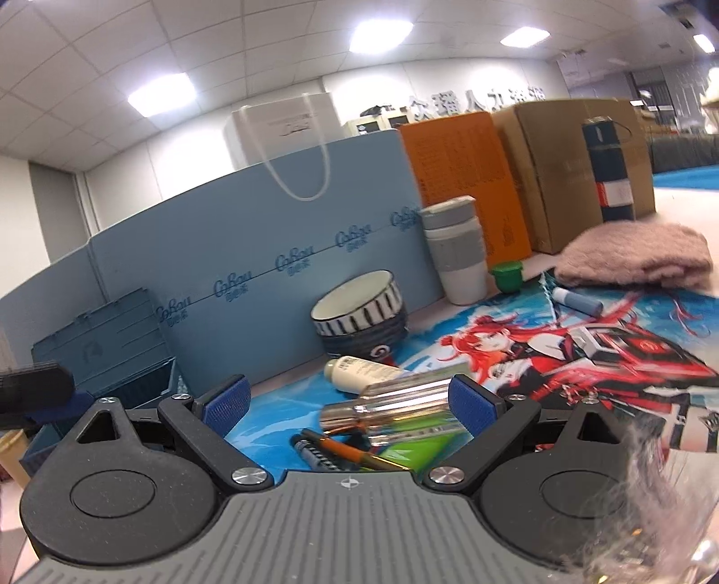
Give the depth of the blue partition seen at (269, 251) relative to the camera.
16.6 in or so.
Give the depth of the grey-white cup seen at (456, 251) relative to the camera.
17.1 in or so.
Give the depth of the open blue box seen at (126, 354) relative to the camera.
13.2 in or so.
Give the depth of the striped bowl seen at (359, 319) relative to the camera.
14.1 in or so.
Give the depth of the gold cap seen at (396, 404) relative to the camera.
9.0 in or so.
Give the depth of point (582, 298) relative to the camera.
12.3 in or so.
